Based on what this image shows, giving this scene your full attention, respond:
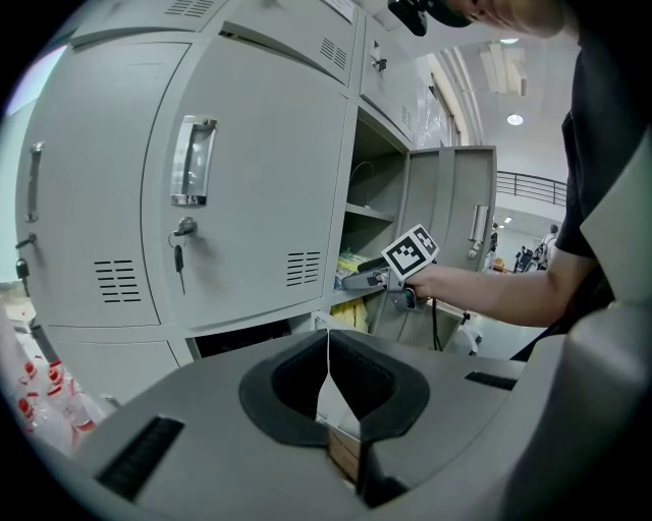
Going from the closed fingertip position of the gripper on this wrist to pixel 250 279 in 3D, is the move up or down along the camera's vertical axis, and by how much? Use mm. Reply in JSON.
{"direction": "up", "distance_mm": 22}

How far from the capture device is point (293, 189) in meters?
0.220

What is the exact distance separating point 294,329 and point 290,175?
1.413 ft

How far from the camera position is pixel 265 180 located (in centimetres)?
18.9

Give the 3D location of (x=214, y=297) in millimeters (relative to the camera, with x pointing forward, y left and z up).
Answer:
(183, 155, -54)

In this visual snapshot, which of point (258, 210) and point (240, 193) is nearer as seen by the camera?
point (240, 193)

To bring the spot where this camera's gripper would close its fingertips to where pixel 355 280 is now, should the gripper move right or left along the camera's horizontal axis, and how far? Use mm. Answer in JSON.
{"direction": "right", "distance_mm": 54}

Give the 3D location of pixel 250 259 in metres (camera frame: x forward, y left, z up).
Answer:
(0.206, 0.109, -0.002)

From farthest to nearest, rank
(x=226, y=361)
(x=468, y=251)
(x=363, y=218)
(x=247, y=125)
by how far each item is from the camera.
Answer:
(x=363, y=218) → (x=468, y=251) → (x=247, y=125) → (x=226, y=361)

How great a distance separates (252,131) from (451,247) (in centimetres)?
48.6

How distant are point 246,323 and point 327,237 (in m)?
0.211

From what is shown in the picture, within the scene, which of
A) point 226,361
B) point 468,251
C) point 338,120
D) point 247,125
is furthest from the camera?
point 468,251

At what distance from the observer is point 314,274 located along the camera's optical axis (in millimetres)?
295

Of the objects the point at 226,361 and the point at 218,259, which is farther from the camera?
the point at 218,259

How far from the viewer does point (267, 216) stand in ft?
0.677

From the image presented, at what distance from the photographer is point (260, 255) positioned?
0.704 ft

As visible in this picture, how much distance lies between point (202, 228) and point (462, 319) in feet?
1.965

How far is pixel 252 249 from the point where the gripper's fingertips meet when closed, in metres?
0.161

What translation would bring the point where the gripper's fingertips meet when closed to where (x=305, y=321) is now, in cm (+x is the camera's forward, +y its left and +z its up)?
(29.8, 6.8, -12.1)

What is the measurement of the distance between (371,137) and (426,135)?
14.64 inches

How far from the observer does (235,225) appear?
181 mm

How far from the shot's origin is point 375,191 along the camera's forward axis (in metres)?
0.566

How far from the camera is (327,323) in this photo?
0.301 m

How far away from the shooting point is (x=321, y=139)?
8.76 inches

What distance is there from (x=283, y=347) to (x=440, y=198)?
479mm

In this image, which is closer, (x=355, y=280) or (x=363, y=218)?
(x=355, y=280)

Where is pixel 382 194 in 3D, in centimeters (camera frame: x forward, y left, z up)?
(54.1, -21.3, 24.3)
